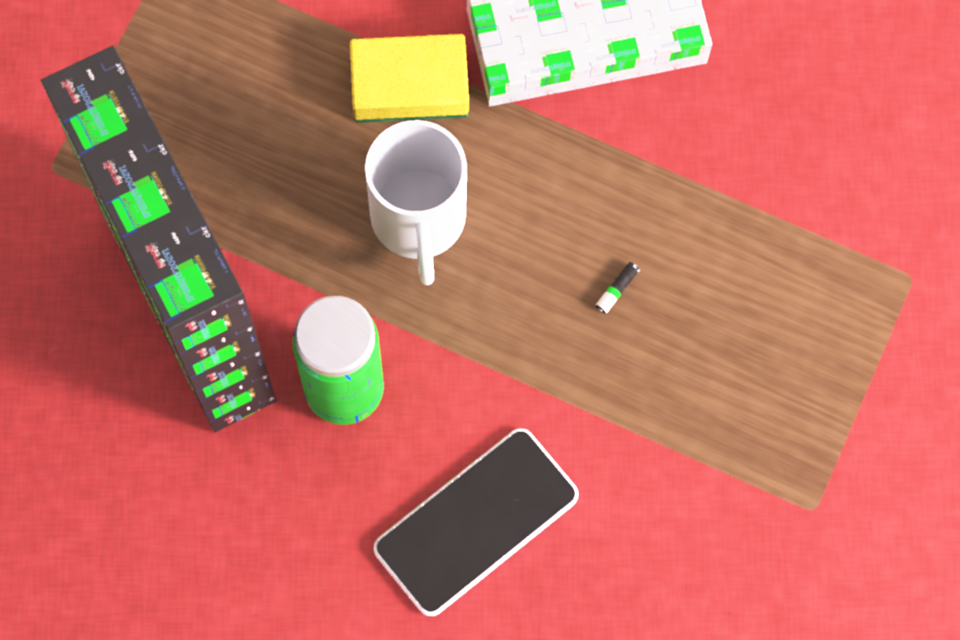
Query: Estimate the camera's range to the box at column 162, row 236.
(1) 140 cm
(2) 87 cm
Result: 1
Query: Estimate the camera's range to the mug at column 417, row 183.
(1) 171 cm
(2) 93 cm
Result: 1
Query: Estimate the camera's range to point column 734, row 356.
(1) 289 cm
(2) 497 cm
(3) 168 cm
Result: 3
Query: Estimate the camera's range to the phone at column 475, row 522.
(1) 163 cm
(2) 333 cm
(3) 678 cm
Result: 1
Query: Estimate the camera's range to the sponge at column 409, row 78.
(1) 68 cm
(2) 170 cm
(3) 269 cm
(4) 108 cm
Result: 2
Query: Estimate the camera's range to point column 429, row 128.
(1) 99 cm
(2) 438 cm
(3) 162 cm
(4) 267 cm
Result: 3
